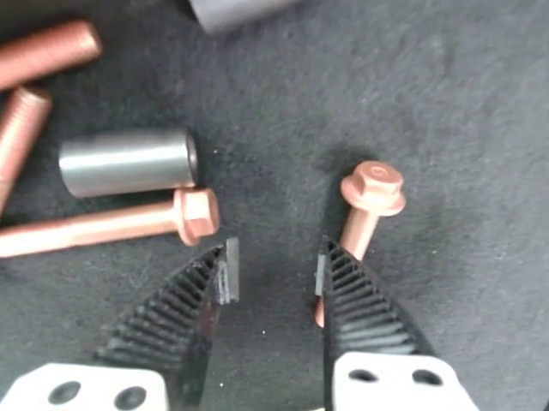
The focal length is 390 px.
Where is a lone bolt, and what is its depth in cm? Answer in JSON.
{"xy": [368, 210], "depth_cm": 12.4}
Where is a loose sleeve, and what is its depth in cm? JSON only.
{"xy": [129, 162], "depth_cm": 11.5}
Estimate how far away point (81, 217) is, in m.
0.134
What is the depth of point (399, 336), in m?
0.084
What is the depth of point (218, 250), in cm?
12.6
